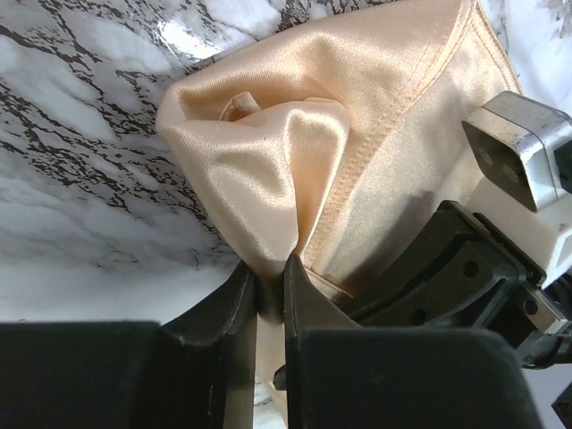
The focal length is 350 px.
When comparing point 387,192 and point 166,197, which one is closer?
point 166,197

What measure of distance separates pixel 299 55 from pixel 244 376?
0.102 m

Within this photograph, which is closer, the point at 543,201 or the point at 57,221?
the point at 57,221

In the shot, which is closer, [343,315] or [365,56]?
[343,315]

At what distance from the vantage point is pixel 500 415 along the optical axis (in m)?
0.028

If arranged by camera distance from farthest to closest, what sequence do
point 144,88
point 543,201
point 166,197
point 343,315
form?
point 543,201, point 166,197, point 144,88, point 343,315

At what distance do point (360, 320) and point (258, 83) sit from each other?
0.420ft

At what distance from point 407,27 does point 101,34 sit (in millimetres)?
108

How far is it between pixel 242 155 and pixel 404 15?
0.085 meters

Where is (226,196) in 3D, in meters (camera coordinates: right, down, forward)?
(-0.020, -0.007, 0.115)

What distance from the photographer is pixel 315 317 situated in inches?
3.19

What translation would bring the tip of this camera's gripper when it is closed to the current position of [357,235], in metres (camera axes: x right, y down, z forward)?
(0.044, -0.010, 0.040)

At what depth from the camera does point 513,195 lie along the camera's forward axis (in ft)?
0.521

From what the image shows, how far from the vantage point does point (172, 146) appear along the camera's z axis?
0.353 ft

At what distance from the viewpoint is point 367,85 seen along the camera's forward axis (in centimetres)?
13.7

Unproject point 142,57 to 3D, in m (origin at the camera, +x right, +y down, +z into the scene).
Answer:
(-0.041, -0.046, 0.098)

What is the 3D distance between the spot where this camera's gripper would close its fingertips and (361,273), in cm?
7.9

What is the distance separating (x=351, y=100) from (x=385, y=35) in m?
0.026

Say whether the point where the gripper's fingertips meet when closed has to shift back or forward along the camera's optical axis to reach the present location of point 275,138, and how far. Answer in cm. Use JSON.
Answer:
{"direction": "back", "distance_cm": 3.2}

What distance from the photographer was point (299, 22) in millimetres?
119

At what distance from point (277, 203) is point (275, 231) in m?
0.010

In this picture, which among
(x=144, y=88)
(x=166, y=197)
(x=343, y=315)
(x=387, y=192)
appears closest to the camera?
(x=343, y=315)

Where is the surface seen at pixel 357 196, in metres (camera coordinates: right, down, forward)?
(0.034, -0.011, 0.173)

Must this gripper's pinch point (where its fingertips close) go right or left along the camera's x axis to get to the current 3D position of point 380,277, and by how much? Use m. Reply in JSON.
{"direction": "right", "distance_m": 0.056}

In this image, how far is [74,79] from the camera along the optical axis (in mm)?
92

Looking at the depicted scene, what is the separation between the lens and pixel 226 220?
4.71 inches

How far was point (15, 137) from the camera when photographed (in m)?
0.091
